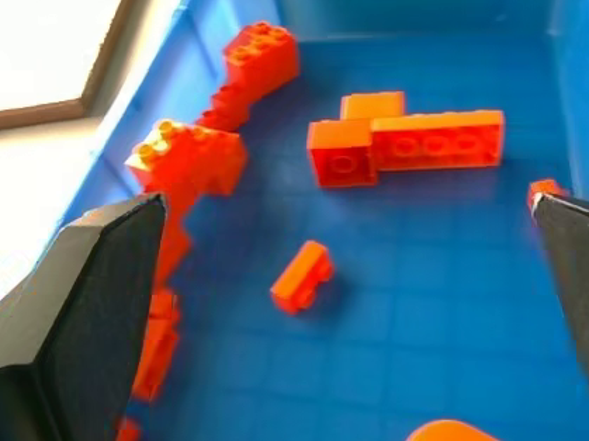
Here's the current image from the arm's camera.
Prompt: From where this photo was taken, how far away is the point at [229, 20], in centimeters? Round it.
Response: Approximately 34 cm.

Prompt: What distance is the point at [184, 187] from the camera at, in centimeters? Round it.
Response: Approximately 25 cm.

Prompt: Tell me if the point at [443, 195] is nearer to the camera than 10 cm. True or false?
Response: False.

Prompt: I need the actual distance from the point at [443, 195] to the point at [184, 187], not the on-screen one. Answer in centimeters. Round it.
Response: Approximately 12 cm.

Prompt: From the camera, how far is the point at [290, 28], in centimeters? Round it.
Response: Approximately 34 cm.

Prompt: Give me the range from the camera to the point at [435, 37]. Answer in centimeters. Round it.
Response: Approximately 32 cm.

